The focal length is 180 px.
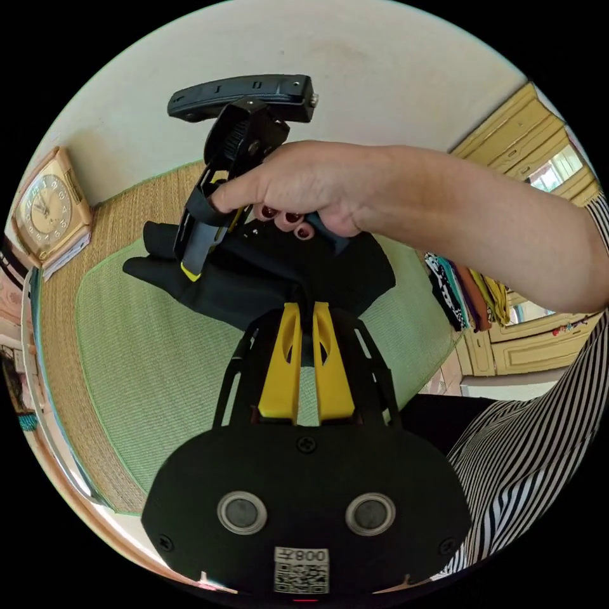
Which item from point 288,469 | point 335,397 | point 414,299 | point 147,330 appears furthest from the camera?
point 414,299

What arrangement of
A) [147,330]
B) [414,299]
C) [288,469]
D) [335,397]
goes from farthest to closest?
[414,299] → [147,330] → [335,397] → [288,469]

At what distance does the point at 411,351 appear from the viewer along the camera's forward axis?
0.48 metres

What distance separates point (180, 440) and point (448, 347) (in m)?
0.89

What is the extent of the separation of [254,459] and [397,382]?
51.3cm

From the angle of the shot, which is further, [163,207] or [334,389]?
[163,207]

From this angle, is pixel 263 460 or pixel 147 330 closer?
pixel 263 460

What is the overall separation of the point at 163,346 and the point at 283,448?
397 millimetres

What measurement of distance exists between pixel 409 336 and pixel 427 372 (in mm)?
151

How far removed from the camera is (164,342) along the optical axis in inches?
12.06

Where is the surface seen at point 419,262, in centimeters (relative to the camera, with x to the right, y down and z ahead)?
(42.9, -18.4, 59.4)

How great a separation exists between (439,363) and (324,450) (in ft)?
2.24

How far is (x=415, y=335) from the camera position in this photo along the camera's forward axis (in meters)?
0.50

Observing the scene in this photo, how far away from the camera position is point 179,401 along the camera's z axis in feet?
0.96

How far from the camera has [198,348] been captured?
33.2 cm

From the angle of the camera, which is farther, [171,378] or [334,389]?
[171,378]

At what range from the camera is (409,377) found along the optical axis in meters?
0.47

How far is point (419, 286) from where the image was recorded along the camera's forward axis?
0.56 metres

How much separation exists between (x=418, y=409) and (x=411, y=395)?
5.7cm

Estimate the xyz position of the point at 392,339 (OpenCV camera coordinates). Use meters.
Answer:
(0.244, 0.081, 0.471)

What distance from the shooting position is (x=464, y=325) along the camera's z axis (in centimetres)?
55.9

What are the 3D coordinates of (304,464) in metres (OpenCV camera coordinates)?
(-0.001, 0.046, 0.042)

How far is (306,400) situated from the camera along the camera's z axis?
36.4cm
